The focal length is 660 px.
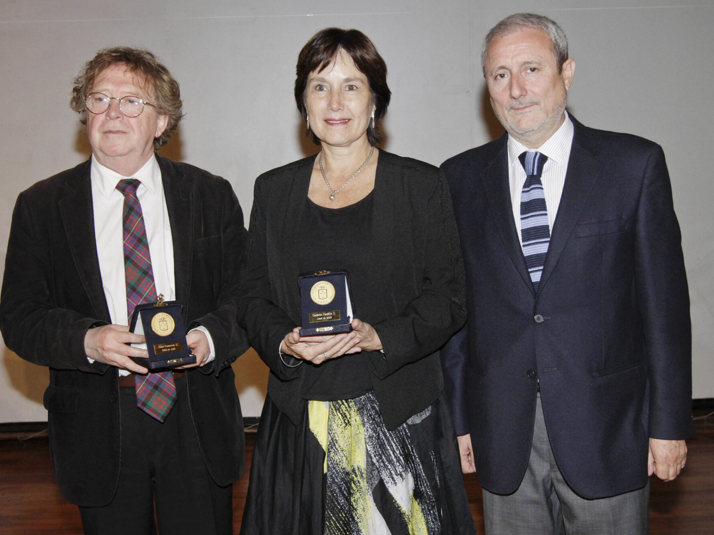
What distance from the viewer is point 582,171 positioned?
6.31ft

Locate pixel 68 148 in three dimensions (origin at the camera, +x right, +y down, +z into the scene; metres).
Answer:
(-2.08, -0.86, 4.71)

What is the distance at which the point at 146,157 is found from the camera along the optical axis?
2.12 meters

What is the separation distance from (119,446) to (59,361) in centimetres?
31

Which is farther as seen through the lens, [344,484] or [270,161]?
[270,161]

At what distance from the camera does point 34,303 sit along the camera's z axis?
202 cm

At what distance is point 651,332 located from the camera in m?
1.90

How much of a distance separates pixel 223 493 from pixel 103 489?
1.17 ft

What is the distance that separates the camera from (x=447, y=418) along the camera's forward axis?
2.00 metres

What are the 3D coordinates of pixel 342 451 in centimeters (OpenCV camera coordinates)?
(-4, 54, 191)

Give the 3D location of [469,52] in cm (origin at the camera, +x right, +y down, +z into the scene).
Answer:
(79, -152, 465)

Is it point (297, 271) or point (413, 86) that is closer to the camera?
point (297, 271)

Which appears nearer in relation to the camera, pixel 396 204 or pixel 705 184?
pixel 396 204

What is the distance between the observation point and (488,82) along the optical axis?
2081mm

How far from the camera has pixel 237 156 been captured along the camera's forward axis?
15.5 feet

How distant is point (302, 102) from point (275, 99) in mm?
2690

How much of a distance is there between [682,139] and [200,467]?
13.9ft

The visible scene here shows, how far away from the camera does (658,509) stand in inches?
136

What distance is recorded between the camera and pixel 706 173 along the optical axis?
4.78 metres

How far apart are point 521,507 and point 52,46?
435cm

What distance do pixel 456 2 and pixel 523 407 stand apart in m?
3.51
